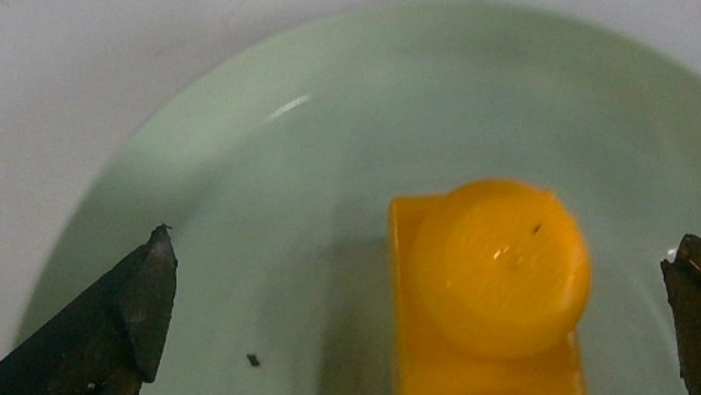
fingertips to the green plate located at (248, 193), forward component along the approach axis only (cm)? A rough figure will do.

4 centimeters.

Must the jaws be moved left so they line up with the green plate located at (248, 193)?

Yes.

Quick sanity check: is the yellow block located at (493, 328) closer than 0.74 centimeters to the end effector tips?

No.

